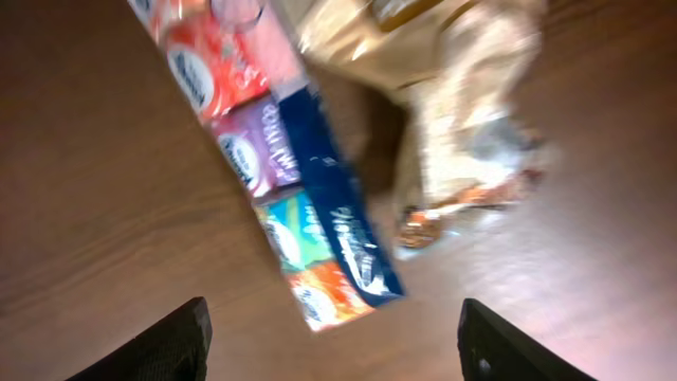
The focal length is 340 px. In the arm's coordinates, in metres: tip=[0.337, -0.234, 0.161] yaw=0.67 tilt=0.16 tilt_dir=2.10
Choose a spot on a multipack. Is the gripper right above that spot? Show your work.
Multipack: pixel (286, 201)
Spot straight below the gripper: (331, 196)
Gap right in the picture: about -0.027 m
Gap up in the picture: about -0.002 m
Picture right, in the arm's axes = (cos(yaw), sin(yaw)) = (cos(0.67), sin(0.67)) = (0.784, 0.621)
Picture up, in the arm's axes = (-sin(yaw), cos(yaw)) = (-0.621, 0.784)
Move = gap right * picture right + gap up * picture up = -0.027 * (0.784, 0.621) + (-0.002) * (-0.621, 0.784) = (-0.020, -0.018) m
New position = tip + move = (0.337, -0.234) + (-0.020, -0.018) = (0.317, -0.252) m
Distance to move = sqrt((-0.020)^2 + (-0.018)^2) = 0.027 m
Lined up (within 0.02 m)? 0.027 >= 0.02, so no
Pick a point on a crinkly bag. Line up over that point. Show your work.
Crinkly bag: pixel (464, 116)
Spot straight below the gripper: (331, 196)
Gap right in the picture: about 0.087 m
Gap up in the picture: about 0.047 m
Picture right, in the arm's axes = (cos(yaw), sin(yaw)) = (cos(0.67), sin(0.67)) = (0.784, 0.621)
Picture up, in the arm's axes = (-sin(yaw), cos(yaw)) = (-0.621, 0.784)
Move = gap right * picture right + gap up * picture up = 0.087 * (0.784, 0.621) + 0.047 * (-0.621, 0.784) = (0.039, 0.091) m
New position = tip + move = (0.337, -0.234) + (0.039, 0.091) = (0.376, -0.143) m
Distance to move = sqrt(0.039^2 + 0.091^2) = 0.099 m
Already lined up (within 0.02 m)? 0.099 >= 0.02, so no
